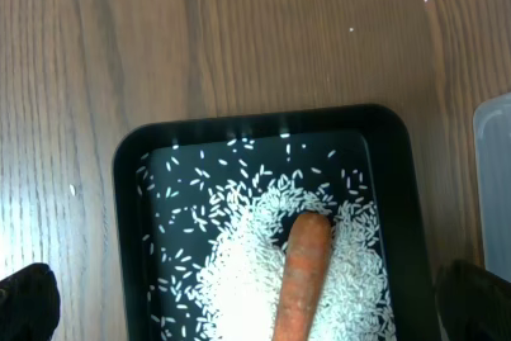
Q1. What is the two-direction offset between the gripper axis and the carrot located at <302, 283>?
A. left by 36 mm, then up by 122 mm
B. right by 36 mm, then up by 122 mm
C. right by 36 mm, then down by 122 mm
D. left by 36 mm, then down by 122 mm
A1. C

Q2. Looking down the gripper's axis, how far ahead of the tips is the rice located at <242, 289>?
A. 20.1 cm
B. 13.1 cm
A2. B

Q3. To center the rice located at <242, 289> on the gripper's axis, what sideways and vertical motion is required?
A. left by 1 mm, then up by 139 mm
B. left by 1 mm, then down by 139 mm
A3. B

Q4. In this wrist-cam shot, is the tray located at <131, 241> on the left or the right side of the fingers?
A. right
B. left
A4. B

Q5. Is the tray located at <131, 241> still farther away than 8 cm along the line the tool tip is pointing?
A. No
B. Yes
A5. B

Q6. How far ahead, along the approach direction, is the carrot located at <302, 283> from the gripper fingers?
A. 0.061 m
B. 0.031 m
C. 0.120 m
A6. C

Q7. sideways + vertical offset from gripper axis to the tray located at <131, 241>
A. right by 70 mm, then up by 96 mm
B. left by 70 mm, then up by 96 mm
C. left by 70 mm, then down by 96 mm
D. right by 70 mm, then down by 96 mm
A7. C

